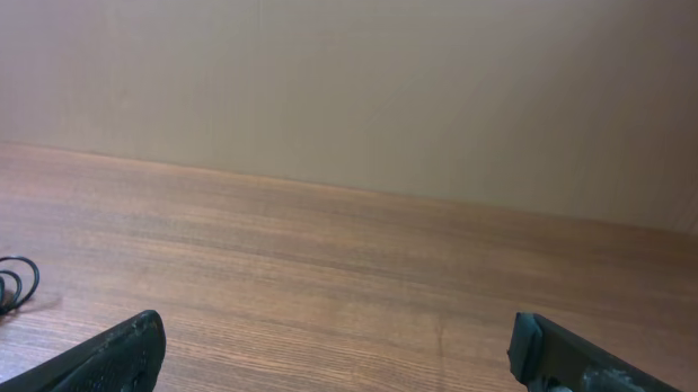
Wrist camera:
### Tell me which of point (390, 377) and point (342, 272) is more distant from the lens.
Point (342, 272) is farther.

### Which is closest to the camera between point (612, 56) and the coil at (3, 290)?
The coil at (3, 290), by the look of it.

### Any idea how far the coil at (3, 290) is from point (589, 235), in cm?
About 73.4 cm apart.

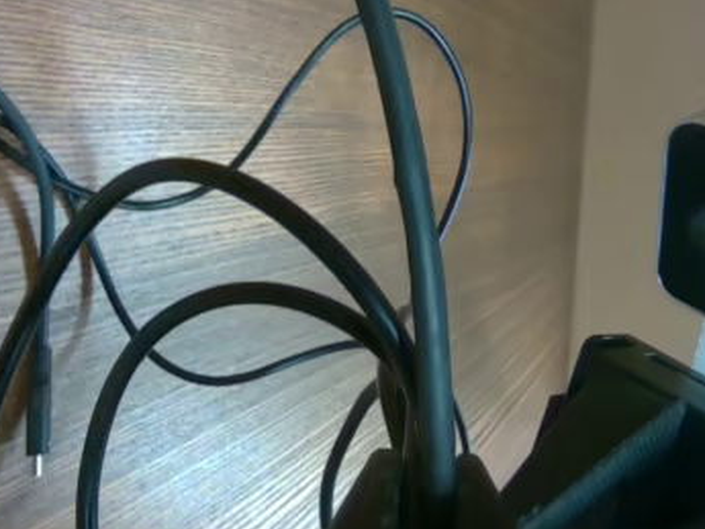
### Tell me which of point (495, 278) and point (458, 60) is more distant from the lens.
Point (495, 278) is farther.

### Which is closest to the camera between point (113, 348) and point (330, 221)?
Point (113, 348), by the look of it.

### Any idea how far point (113, 348) is from point (491, 462), in cm?
About 49.9 cm apart.

